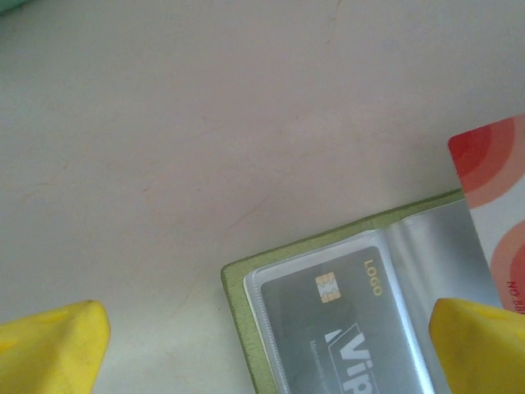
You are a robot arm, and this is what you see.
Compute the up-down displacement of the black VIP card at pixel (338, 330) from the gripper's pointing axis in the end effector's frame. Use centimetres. Down: 3.4 cm.
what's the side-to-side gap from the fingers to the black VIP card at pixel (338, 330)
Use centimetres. Right: 2.9 cm.
